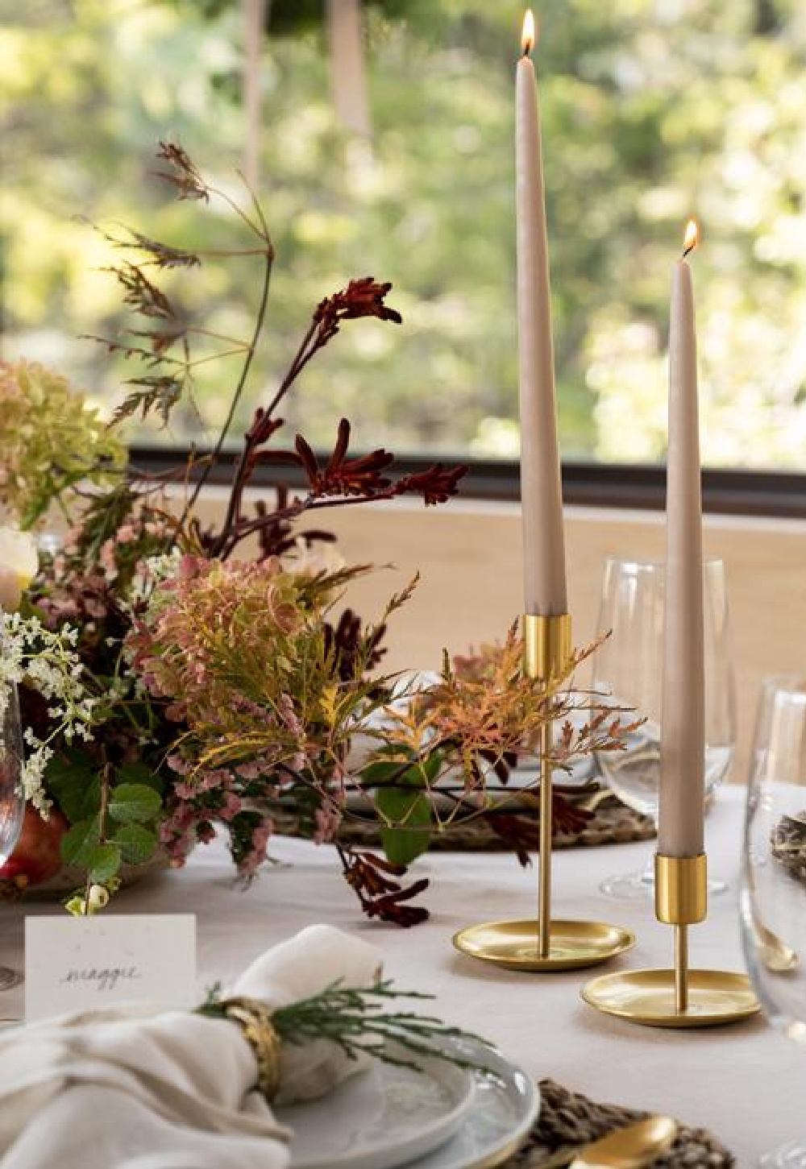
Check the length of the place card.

8 cm

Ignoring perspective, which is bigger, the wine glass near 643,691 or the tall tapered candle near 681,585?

The tall tapered candle

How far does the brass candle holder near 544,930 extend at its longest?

19 cm

